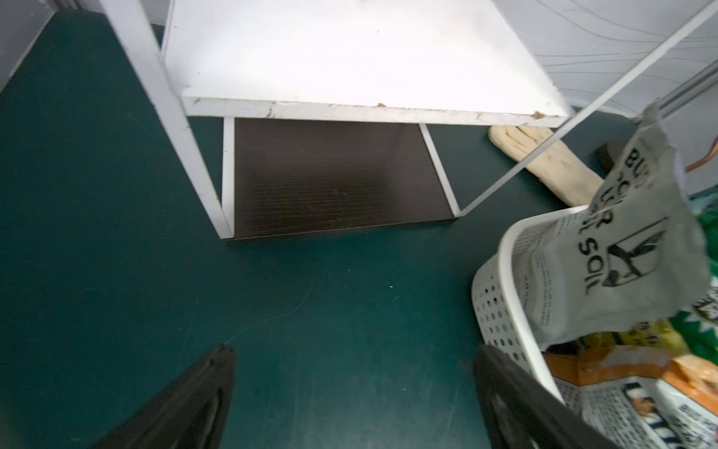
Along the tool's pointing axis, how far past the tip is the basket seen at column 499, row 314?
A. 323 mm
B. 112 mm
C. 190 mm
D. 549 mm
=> B
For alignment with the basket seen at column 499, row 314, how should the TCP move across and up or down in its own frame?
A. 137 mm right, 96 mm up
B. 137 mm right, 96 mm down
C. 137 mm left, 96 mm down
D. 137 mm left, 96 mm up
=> B
